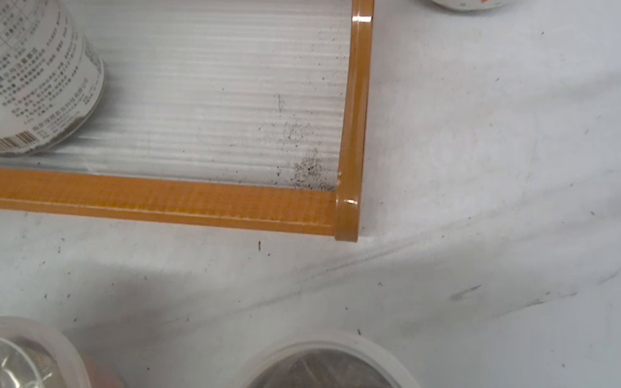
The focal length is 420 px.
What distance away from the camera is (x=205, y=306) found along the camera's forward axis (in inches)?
8.54

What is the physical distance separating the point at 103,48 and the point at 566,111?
0.31 metres

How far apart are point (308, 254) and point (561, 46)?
210 mm

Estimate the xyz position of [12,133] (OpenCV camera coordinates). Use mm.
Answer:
(-157, -31, 232)

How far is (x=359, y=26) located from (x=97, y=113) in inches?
6.88

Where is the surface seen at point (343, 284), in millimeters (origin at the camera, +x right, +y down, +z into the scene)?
(17, 43, 213)

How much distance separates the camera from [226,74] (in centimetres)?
27.7

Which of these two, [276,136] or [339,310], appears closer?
[339,310]

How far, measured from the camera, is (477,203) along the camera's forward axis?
0.22 metres

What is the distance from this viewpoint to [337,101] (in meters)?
0.26

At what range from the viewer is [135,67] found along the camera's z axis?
0.938 feet

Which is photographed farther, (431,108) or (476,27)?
(476,27)

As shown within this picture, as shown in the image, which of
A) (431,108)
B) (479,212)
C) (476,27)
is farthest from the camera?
(476,27)

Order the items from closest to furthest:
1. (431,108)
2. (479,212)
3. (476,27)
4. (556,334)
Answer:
(556,334) < (479,212) < (431,108) < (476,27)

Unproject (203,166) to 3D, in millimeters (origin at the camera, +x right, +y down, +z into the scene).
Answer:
(-61, -15, 248)

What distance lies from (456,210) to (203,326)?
5.59 inches

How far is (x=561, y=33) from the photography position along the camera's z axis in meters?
0.27

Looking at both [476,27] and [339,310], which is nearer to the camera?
[339,310]

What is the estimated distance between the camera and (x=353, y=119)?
0.666 ft

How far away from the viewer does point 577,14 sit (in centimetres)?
27.1

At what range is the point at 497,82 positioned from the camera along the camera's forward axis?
25.5 centimetres

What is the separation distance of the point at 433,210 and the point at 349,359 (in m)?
0.10

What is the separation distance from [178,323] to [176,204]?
0.182ft
